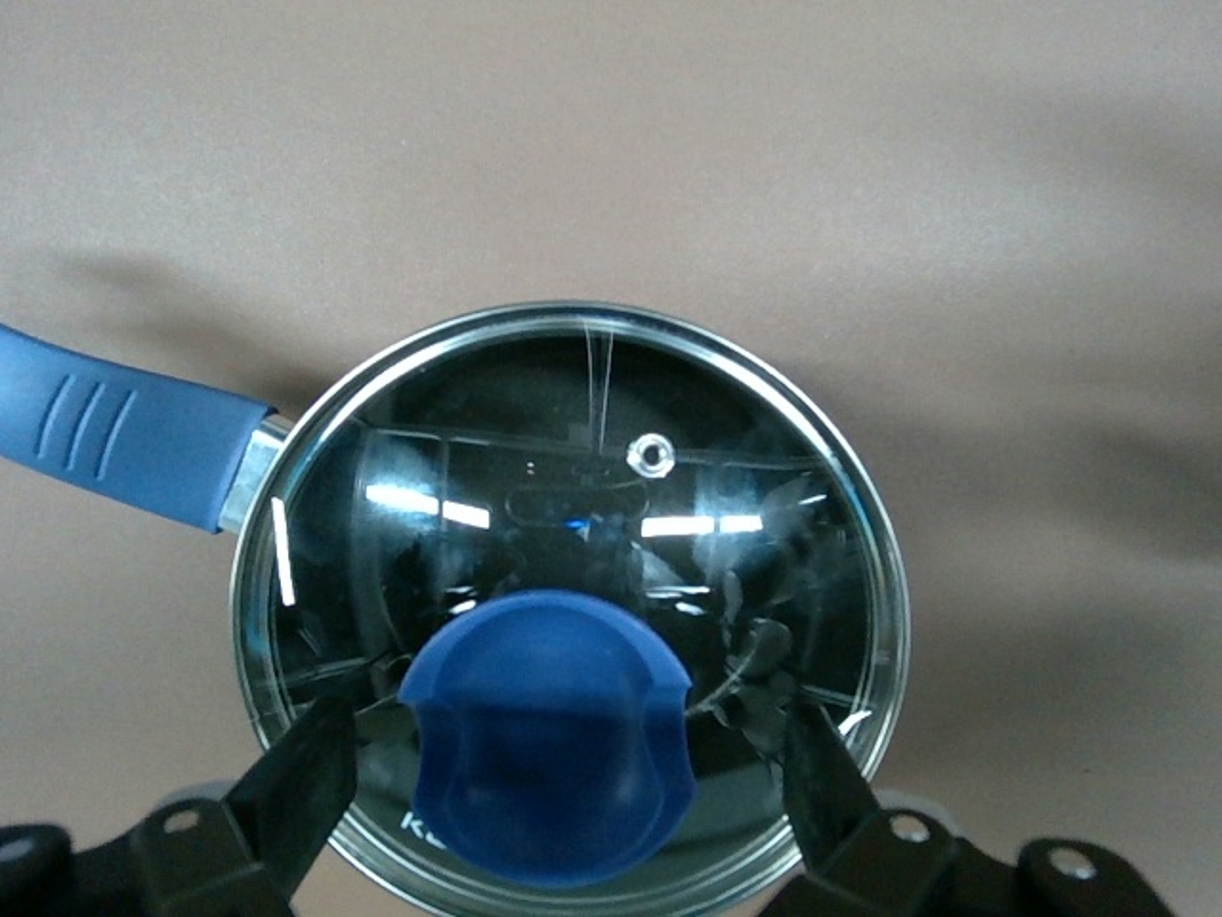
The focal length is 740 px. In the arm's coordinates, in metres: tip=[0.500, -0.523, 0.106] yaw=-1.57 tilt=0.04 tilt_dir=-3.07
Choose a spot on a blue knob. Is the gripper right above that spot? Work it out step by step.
Blue knob: at (545, 738)
Spot straight below the gripper: (570, 746)
Error right in the picture ≈ -0.004 m
Error up in the picture ≈ 0.011 m
Picture right, in the arm's axes = (cos(yaw), sin(yaw)) = (cos(-1.57), sin(-1.57)) = (0.001, -1.000)
Picture up, in the arm's axes = (-sin(yaw), cos(yaw)) = (1.000, 0.001)
Move = error right × picture right + error up × picture up = -0.004 × (0.001, -1.000) + 0.011 × (1.000, 0.001) = (0.011, 0.004) m
Target = tip + move = (0.500, -0.523) + (0.011, 0.004) = (0.511, -0.519) m
Distance to move = √(0.011² + 0.004²) = 0.012 m
Lined up (within 0.02 m)? 0.012 < 0.02, so yes
